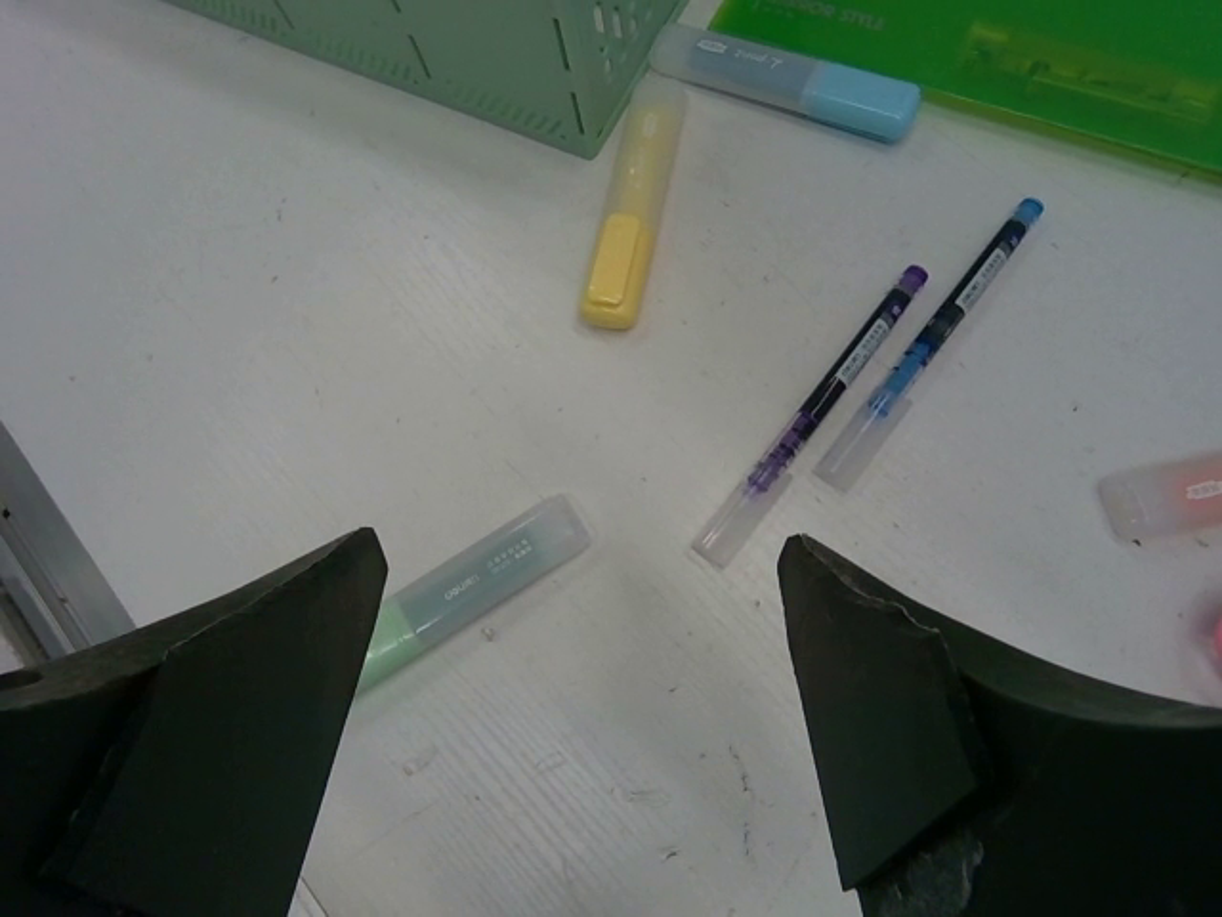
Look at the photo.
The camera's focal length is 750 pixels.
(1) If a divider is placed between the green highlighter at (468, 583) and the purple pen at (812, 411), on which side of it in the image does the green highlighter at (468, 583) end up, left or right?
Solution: Left
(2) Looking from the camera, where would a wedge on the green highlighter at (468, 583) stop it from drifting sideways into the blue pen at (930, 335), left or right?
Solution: Right
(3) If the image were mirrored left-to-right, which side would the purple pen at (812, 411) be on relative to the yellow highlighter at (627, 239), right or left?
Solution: Left
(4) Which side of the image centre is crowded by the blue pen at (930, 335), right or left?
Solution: Right
